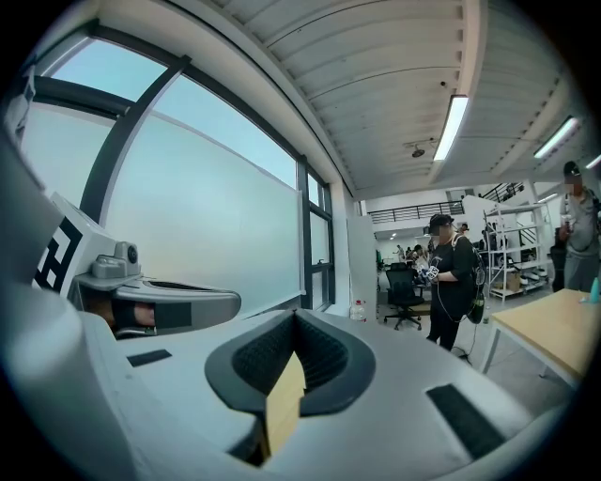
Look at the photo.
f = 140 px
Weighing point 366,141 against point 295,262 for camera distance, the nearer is point 295,262.
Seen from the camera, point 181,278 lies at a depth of 0.62 metres.
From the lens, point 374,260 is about 2.03 metres away.
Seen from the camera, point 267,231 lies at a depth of 1.23 metres.
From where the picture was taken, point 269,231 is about 1.25 metres away.
